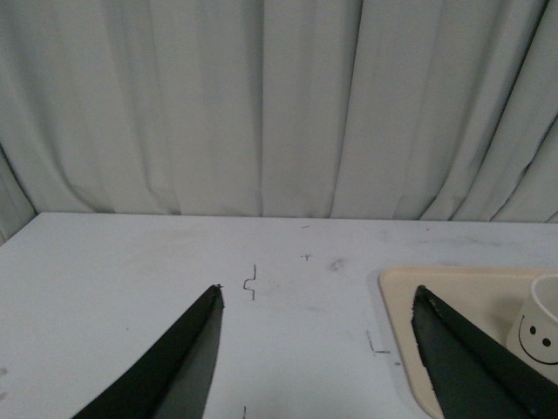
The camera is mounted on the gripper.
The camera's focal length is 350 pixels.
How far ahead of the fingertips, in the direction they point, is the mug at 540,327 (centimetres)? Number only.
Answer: 15.1
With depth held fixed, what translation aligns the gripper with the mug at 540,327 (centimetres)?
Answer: right: 23.9 / down: 18.6
